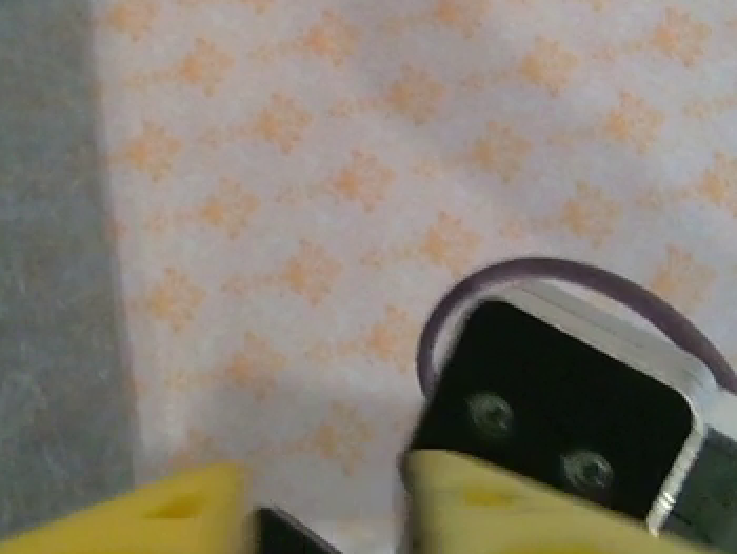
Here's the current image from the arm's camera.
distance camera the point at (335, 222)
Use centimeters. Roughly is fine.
74 cm
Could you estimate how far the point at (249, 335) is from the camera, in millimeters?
726 mm
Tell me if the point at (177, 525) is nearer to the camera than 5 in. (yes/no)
Yes
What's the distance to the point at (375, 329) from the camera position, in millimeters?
722 mm
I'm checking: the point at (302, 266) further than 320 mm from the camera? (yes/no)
Yes
